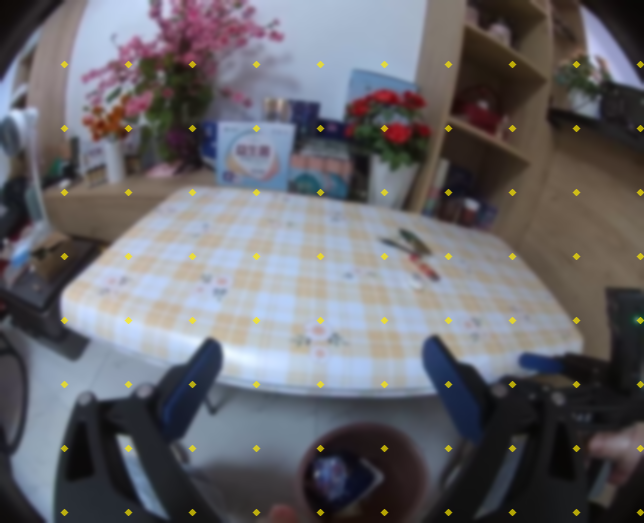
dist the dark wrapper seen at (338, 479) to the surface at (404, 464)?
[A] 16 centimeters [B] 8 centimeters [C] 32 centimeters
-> A
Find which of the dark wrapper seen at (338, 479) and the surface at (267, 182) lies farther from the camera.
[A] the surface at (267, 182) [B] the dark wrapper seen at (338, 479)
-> A
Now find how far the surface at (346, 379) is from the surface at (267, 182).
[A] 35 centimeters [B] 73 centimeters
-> B
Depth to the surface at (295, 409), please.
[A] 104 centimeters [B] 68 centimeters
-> B
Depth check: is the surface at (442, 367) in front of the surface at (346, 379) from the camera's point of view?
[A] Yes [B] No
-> A
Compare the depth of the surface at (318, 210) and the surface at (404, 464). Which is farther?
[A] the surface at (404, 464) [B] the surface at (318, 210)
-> B
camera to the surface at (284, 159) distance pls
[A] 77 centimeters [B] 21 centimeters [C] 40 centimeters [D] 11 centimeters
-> A
